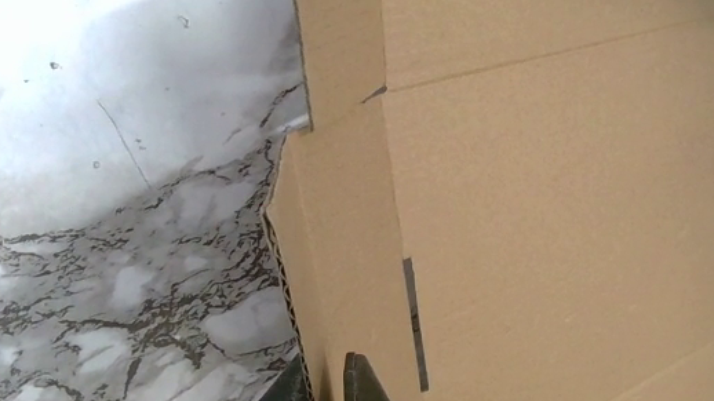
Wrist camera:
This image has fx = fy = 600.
Operator: How far to go forward till I'm level with the cardboard at pixel (623, 146), in millimetres? Tell me briefly.
Robot: Close to 144 mm.
Operator: What left-right shift would put the TCP in line with the cardboard at pixel (623, 146), in millimetres? Tell me briefly.
Robot: That's 130 mm right.
